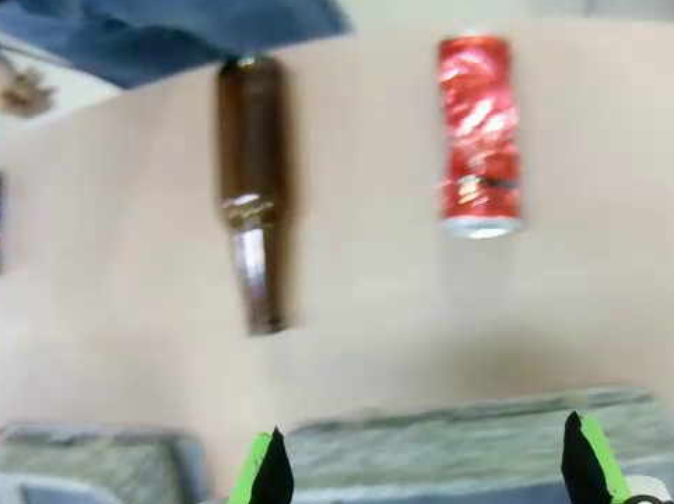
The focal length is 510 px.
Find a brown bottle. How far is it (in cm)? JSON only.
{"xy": [255, 196], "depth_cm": 31.3}
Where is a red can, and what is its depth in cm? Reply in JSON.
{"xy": [481, 193], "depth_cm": 29.4}
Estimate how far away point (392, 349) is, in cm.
33.2
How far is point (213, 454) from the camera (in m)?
0.35
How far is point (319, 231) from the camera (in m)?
0.33
